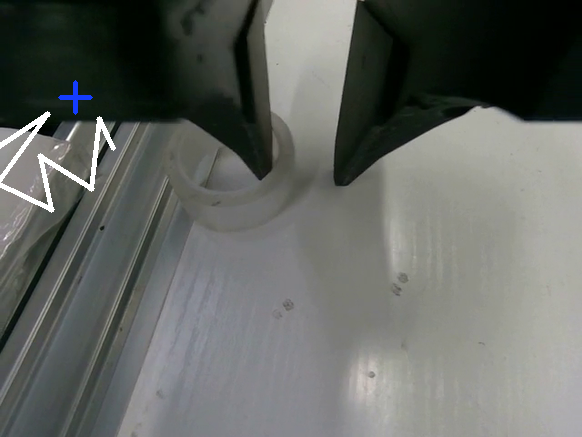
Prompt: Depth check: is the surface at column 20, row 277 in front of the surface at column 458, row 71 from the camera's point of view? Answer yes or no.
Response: no

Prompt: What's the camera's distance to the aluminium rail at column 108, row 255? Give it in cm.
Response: 15.1 centimetres

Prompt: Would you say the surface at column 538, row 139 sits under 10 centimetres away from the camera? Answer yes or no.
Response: no

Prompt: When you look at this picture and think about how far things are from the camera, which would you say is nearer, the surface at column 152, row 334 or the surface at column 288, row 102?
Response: the surface at column 152, row 334

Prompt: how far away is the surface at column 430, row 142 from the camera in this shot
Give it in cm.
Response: 15.6 centimetres

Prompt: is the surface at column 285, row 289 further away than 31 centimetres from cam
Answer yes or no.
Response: no

